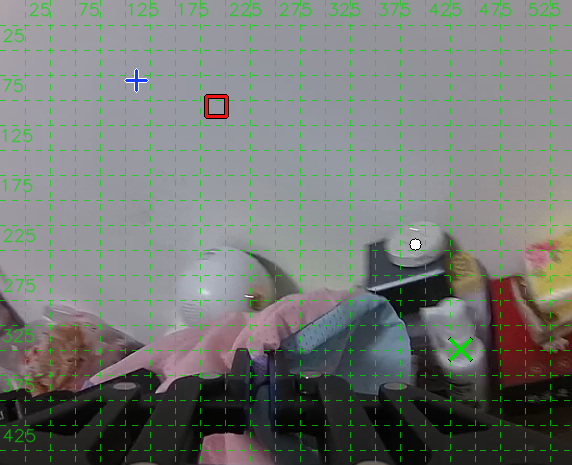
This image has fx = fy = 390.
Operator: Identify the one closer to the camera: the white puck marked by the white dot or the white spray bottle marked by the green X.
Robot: the white spray bottle
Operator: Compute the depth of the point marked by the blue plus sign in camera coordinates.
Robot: 27.8 centimeters
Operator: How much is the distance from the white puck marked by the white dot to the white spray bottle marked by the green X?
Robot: 7.6 centimeters
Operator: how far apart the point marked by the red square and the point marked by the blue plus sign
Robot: 7.4 centimeters
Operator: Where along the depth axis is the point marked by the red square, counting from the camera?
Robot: 27.3 centimeters
